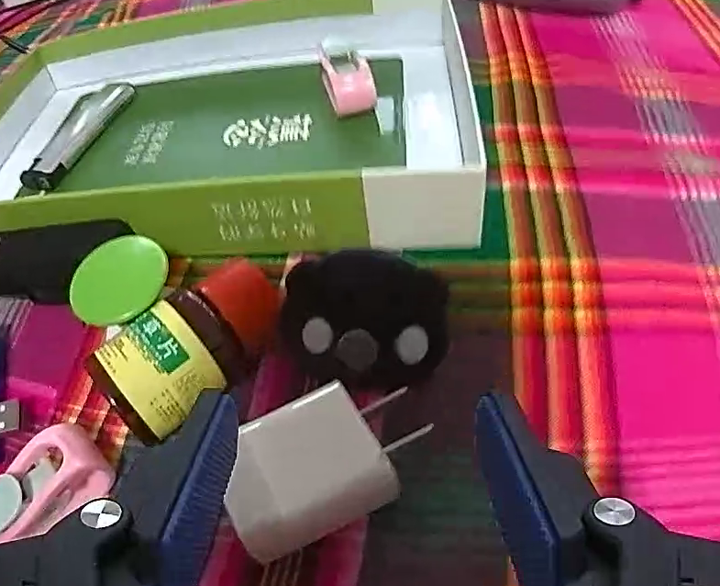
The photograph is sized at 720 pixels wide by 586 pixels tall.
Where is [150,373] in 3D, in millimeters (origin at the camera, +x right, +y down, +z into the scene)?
(-53, 21, 137)

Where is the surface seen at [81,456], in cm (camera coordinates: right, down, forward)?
(-7.5, 4.5, 13.6)

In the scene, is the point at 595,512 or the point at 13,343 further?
the point at 13,343

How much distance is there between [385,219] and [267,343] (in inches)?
2.19

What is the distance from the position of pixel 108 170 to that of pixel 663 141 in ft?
0.818

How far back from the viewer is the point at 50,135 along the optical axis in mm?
266

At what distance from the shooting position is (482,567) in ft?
0.415

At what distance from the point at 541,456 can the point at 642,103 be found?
209 mm

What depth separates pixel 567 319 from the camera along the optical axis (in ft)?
0.548

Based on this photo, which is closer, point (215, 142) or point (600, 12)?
point (215, 142)

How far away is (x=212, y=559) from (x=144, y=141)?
7.55 inches

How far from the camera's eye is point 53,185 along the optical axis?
0.760 feet

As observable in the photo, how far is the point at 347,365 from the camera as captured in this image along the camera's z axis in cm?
14.9

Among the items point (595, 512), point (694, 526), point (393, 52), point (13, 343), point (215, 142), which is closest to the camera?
point (595, 512)

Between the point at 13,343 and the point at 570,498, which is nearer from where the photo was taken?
the point at 570,498

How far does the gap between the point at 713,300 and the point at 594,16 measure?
21.4cm

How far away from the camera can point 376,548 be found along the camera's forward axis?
133 millimetres

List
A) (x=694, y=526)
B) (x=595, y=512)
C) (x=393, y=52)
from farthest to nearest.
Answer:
(x=393, y=52)
(x=694, y=526)
(x=595, y=512)

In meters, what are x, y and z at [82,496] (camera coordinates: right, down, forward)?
(-0.074, 0.056, 0.132)

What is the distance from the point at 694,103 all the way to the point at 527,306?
0.522 ft

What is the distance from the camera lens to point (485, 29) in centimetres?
28.3

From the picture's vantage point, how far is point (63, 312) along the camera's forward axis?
0.190 metres

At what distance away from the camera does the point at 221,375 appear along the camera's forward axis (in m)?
0.148
